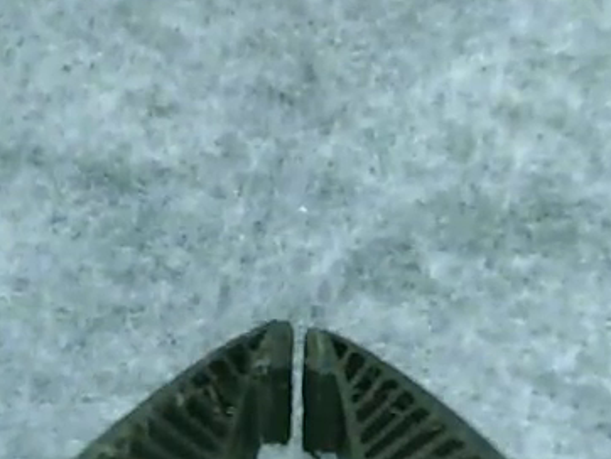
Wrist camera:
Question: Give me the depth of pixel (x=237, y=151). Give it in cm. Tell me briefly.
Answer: Relative to the camera, pixel (x=237, y=151) sits at a depth of 14.2 cm.

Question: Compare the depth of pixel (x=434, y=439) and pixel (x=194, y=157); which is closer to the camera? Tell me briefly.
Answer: The nearer to the camera, of pixel (x=434, y=439) and pixel (x=194, y=157), is pixel (x=434, y=439).

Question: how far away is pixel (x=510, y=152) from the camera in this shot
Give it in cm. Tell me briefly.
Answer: Measured from the camera, pixel (x=510, y=152) is 13.4 cm away.

